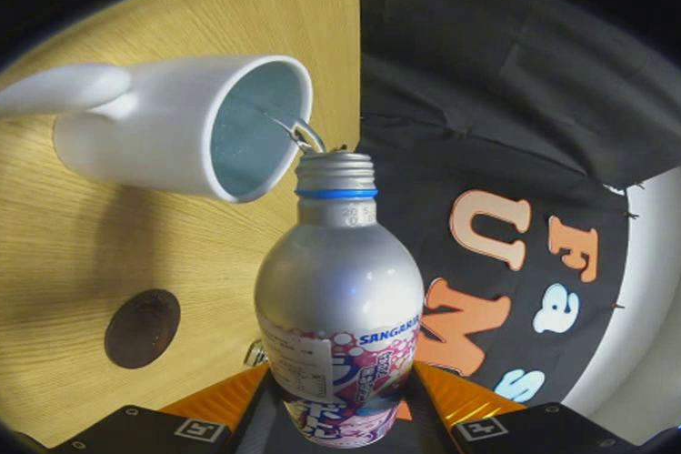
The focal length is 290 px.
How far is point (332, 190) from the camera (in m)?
0.10
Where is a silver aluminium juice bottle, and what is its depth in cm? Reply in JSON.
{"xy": [339, 303], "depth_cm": 9.2}
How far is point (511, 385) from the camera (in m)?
0.76
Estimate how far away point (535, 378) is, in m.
0.75
